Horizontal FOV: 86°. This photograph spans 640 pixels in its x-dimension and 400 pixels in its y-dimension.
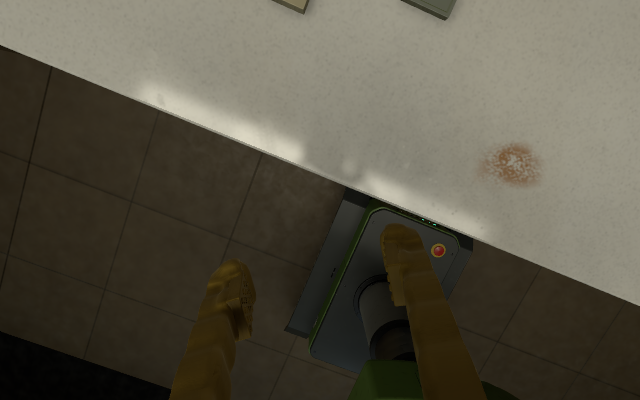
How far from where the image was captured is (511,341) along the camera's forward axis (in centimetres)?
146.6

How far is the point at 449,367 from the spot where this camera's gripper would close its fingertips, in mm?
98

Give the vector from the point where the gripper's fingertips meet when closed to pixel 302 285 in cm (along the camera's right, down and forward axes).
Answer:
(-7.0, 31.6, 123.8)

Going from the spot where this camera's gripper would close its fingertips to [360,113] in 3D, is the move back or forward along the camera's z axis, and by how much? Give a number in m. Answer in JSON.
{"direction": "forward", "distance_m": 0.212}

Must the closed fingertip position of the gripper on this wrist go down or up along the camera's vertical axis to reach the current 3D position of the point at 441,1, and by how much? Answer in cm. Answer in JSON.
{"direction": "up", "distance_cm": 23.2}

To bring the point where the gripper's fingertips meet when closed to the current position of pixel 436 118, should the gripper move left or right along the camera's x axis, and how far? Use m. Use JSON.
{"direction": "right", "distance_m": 0.131}

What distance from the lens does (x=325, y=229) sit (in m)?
1.358

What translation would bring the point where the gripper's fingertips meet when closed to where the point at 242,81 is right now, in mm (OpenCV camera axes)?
(-83, -161, 204)

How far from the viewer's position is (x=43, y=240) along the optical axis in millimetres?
1364

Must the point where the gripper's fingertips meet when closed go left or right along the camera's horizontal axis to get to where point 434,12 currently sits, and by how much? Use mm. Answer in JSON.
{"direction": "right", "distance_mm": 118}

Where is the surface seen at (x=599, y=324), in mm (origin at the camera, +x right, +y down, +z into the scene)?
(1172, 522, 1450)

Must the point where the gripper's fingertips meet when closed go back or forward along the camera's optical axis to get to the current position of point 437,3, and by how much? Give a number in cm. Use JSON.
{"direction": "forward", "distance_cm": 17.8}

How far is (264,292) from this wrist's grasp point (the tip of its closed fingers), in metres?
1.311

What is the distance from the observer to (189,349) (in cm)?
11.0

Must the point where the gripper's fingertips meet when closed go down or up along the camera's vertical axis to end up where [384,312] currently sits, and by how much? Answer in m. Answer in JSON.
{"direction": "down", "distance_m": 0.279}

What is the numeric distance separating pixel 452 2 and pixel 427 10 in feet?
0.081

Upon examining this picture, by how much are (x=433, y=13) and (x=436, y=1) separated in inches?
0.43

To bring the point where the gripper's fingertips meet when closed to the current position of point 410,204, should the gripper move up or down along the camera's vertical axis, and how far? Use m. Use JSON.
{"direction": "up", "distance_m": 0.027}

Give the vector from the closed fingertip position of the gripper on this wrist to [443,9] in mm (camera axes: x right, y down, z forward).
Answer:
(126, -225, 179)

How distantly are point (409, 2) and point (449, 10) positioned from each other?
41mm
